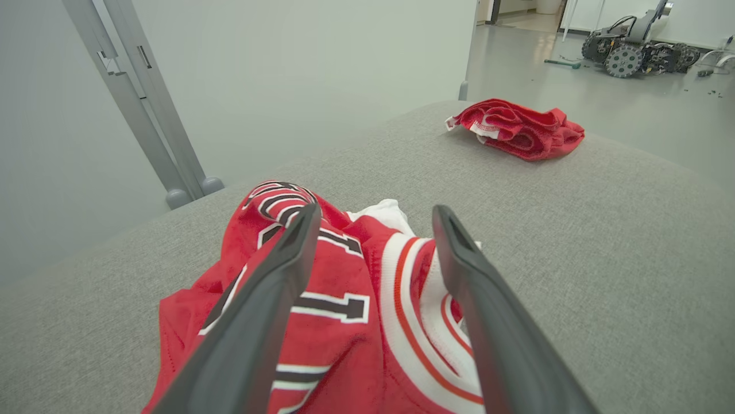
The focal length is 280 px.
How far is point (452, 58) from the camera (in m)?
0.95
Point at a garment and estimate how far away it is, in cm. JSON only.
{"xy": [532, 134], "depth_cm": 33.7}
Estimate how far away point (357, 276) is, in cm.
12.2
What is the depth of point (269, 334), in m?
0.06
